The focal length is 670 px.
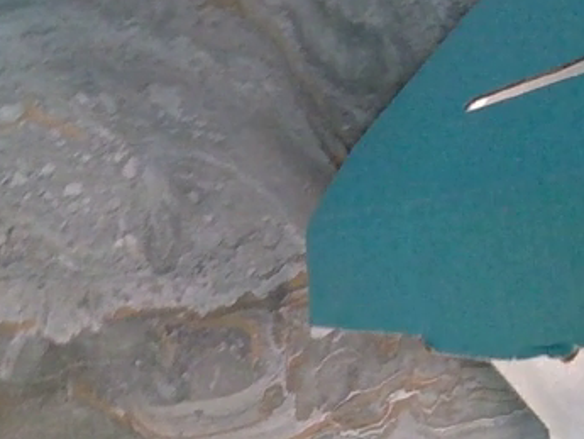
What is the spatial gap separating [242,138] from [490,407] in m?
0.124

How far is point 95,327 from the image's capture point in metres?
0.161

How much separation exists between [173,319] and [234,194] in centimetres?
3.8

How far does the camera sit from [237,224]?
18.3 cm

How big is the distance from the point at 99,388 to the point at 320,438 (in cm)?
6.8

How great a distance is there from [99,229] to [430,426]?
0.401 feet

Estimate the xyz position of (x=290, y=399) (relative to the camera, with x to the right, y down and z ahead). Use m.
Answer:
(-0.001, 0.051, 0.186)

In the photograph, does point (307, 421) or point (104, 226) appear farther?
point (307, 421)

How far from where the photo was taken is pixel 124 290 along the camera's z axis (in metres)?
0.165

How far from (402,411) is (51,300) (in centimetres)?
11.2

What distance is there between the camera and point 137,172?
17.0cm

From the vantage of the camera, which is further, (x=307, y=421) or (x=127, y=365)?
(x=307, y=421)

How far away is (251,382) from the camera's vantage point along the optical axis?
0.593ft

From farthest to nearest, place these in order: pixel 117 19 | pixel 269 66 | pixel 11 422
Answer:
pixel 269 66 > pixel 117 19 > pixel 11 422

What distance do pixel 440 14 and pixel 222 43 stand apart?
8.2 cm

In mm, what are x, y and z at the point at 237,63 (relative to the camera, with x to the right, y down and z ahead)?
(-15, -43, 187)

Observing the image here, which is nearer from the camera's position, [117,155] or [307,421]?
[117,155]

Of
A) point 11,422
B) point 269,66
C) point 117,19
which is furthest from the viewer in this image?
point 269,66

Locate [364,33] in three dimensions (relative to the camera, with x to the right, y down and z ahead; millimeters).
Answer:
(22, -57, 211)

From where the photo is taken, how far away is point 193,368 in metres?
0.173

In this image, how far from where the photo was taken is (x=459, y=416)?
0.713ft

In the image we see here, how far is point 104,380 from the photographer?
16.0 cm

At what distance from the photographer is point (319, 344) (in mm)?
193
